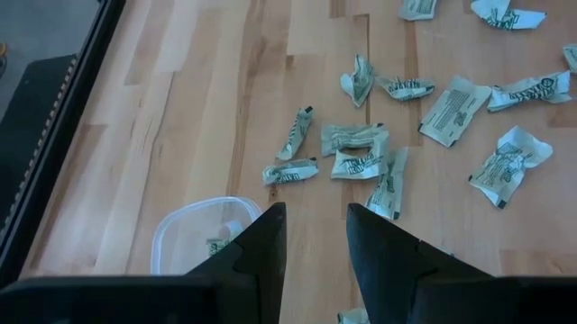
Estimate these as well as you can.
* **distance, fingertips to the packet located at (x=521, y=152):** 18.4 centimetres.
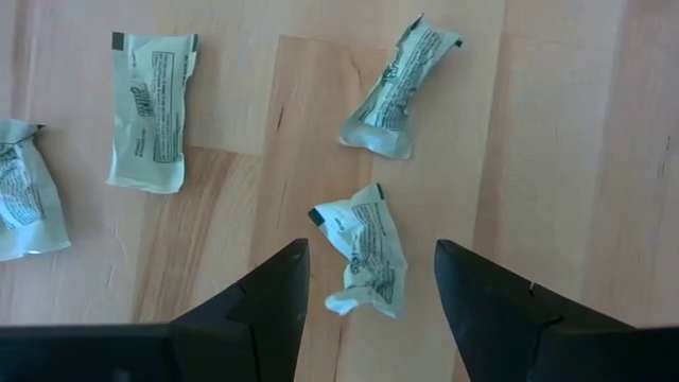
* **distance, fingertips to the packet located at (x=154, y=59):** 11.4 centimetres.
